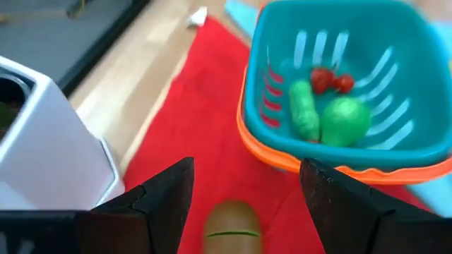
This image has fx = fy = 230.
Comparing the basket seen at (x=336, y=34) with the brown egg-shaped toy, the object closer to the gripper's fingertips is the brown egg-shaped toy.
Toward the brown egg-shaped toy, the red cloth seen at (x=192, y=130) must move in the image in this vertical direction: down.
the brown egg-shaped toy is the destination; in depth from the camera, the red cloth seen at (x=192, y=130) goes closer
If the red cloth seen at (x=192, y=130) were picked up and set down at the basket seen at (x=336, y=34), it would have traveled across the image to the right.
